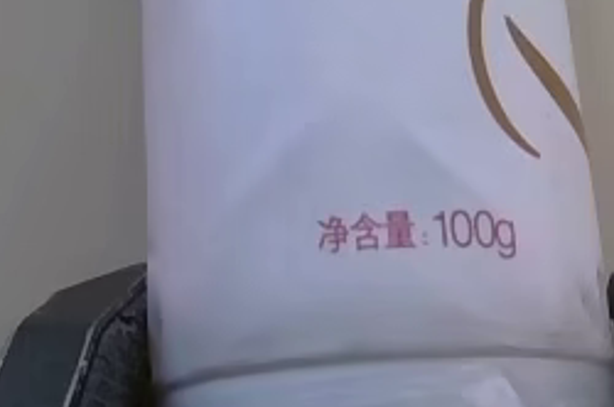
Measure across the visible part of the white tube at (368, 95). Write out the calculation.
Real size ≈ 4.3 cm
Endpoints: (148, 108), (577, 84)
Size in pixels = √((577 - 148)² + (108 - 84)²) = 430 px
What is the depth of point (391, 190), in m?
0.085
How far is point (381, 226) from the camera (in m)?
0.084
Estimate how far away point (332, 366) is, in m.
0.081
